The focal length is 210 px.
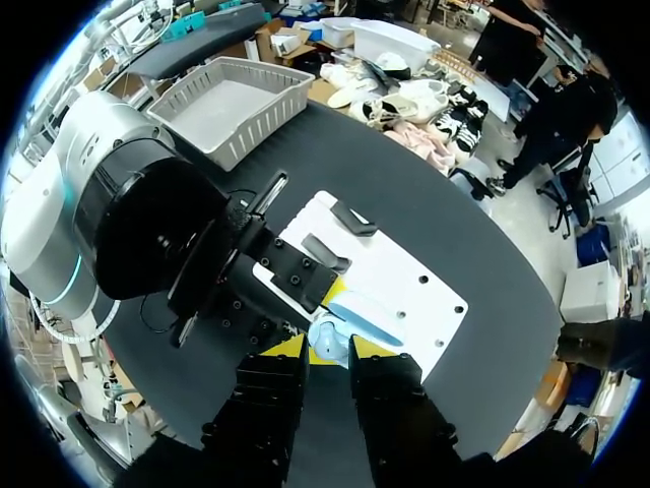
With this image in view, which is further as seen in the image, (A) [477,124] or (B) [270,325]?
(A) [477,124]

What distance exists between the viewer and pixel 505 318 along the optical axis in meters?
0.290

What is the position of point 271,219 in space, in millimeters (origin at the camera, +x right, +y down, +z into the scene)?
(-86, -54, 309)

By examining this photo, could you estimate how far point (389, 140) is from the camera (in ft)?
1.169

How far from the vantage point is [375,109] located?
1.914 feet

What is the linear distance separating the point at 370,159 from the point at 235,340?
362 mm

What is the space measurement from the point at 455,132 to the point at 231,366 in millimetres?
948

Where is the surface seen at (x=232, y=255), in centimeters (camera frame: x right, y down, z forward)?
(-5.9, 0.0, 12.1)

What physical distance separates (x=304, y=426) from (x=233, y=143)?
0.446 m

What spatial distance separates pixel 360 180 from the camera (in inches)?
13.03

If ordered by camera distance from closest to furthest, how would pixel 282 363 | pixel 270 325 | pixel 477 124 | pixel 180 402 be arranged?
pixel 282 363
pixel 270 325
pixel 180 402
pixel 477 124

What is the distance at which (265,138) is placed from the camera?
0.345 metres

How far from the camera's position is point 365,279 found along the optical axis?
28.8 cm

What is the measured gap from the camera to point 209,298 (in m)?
0.110

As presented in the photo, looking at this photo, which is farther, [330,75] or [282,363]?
[330,75]

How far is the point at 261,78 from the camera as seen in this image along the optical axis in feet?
1.147

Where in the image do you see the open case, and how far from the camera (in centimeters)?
(354, 317), 11.1 centimeters

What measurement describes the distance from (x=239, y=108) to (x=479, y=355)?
69.2 centimetres
